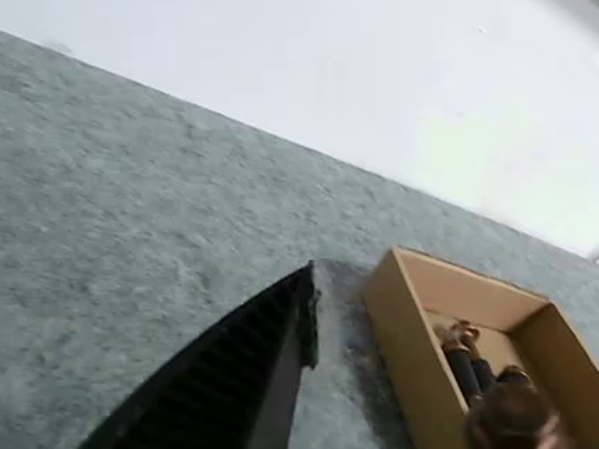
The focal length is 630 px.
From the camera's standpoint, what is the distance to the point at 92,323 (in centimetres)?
26.0

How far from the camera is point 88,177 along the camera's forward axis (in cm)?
32.4

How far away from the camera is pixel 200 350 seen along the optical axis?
105 millimetres

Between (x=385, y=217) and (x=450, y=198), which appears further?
(x=450, y=198)

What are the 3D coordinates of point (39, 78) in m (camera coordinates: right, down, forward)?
(-0.146, -0.082, 0.365)

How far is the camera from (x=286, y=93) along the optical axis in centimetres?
48.3

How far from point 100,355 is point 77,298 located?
0.094 ft

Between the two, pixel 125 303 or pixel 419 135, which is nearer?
pixel 125 303

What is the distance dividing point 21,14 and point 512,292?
36.5 cm

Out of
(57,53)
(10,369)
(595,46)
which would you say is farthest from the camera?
(595,46)

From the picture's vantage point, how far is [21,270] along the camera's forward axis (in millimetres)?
263

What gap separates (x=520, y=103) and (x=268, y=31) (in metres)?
0.23

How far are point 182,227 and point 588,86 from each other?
382mm

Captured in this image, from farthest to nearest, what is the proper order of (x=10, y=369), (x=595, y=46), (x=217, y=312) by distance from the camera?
(x=595, y=46)
(x=217, y=312)
(x=10, y=369)

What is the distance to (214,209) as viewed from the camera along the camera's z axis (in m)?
0.36

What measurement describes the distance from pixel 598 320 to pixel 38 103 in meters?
0.46

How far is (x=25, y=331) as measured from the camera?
0.24 metres

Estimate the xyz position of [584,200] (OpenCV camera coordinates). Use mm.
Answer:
(286, -23, 609)

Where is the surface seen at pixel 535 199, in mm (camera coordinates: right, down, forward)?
(231, -24, 598)

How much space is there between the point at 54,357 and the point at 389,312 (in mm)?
175

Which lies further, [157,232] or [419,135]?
[419,135]

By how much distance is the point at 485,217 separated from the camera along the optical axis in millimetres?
600

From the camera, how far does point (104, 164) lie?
1.108 ft
